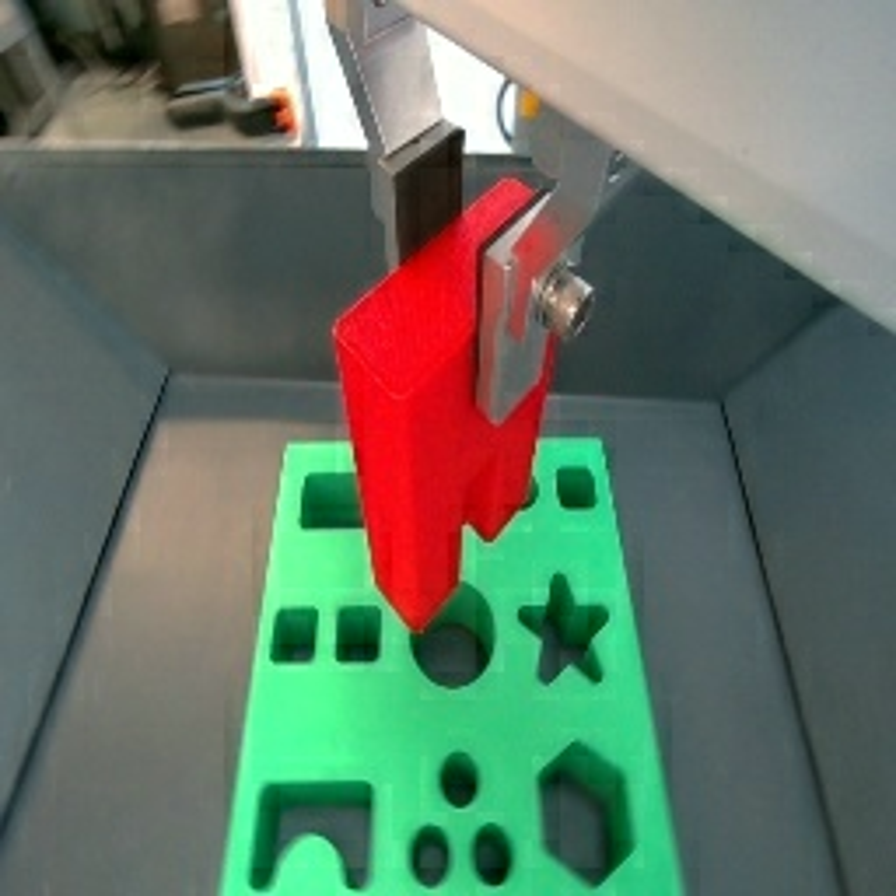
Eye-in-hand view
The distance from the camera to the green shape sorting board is 30.2 centimeters.
